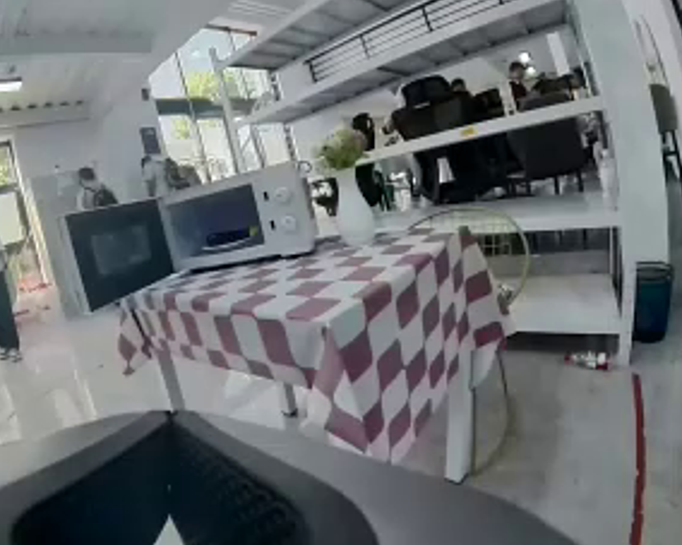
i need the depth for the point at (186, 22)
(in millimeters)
Looks like 2673 mm.
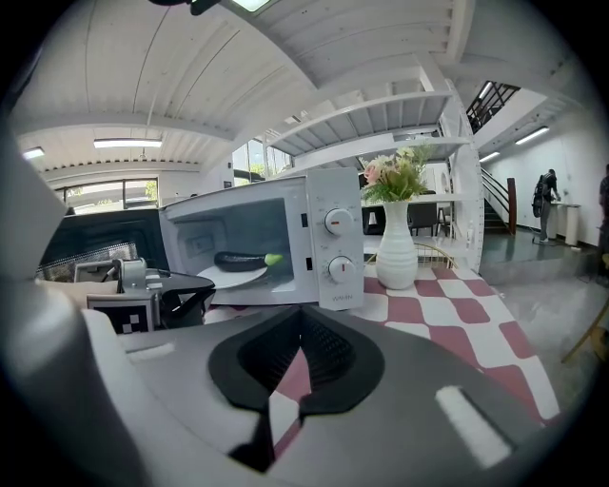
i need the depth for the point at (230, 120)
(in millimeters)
Looks like 2027 mm.
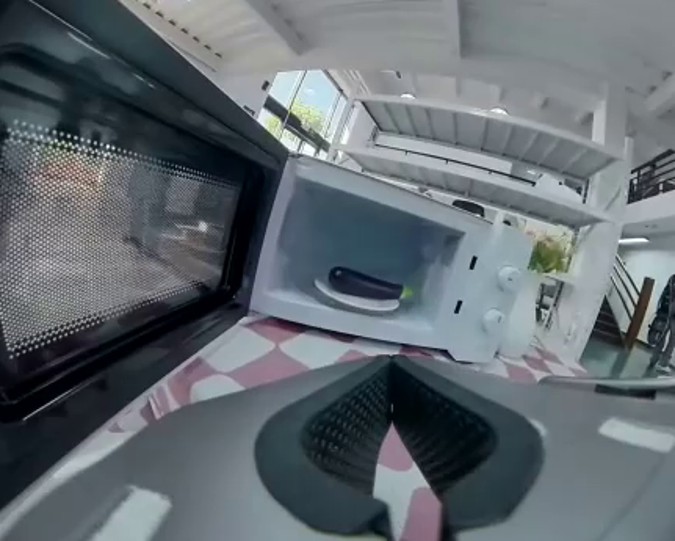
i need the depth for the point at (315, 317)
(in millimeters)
Looks like 362 mm.
